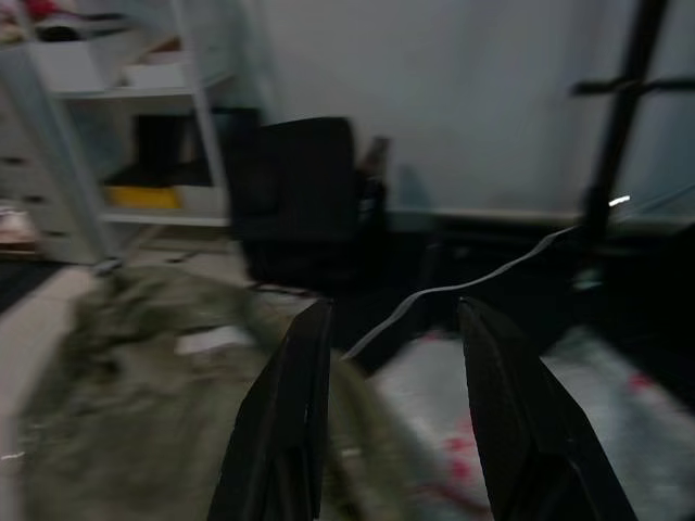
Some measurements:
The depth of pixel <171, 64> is 46.5 inches.
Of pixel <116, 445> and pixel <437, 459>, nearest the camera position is pixel <116, 445>.
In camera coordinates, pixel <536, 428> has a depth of 2.7 inches.
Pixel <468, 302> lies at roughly 4.4 inches from the camera.
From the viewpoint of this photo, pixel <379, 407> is 25.4 inches away.
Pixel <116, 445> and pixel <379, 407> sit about 13.5 inches from each other.
